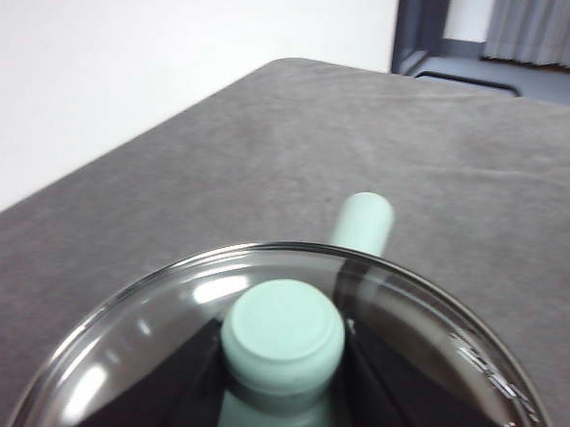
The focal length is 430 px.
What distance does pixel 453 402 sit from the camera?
0.07m

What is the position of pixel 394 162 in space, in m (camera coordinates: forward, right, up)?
(0.517, 0.129, 0.061)

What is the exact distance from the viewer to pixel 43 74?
448mm

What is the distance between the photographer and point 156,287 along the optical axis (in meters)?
0.18

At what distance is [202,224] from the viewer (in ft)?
1.41

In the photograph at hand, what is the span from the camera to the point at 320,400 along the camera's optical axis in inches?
4.27

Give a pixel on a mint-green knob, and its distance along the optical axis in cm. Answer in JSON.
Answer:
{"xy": [284, 331], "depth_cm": 10.5}

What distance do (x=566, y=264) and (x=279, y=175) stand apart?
291 millimetres

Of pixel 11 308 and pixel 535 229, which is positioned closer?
pixel 11 308

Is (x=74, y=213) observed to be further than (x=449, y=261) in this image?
Yes

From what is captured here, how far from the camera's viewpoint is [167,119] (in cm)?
61.1

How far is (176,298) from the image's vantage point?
179mm

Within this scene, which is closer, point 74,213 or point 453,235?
point 453,235

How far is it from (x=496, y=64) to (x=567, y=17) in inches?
17.85

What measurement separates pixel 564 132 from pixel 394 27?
2.690ft

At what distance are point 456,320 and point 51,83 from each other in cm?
46.1

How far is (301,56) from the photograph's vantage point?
2.842 ft

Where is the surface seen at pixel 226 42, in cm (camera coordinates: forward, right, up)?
(66.7, -8.9, 26.0)
